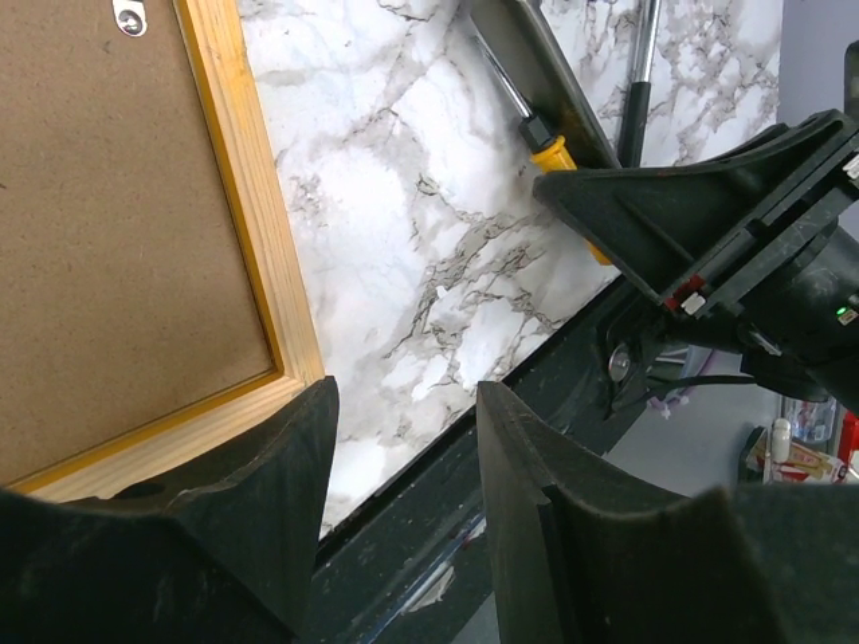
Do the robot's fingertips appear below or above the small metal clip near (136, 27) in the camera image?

Below.

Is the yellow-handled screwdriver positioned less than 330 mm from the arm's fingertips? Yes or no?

Yes.

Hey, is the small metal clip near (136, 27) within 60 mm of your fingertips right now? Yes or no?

No.

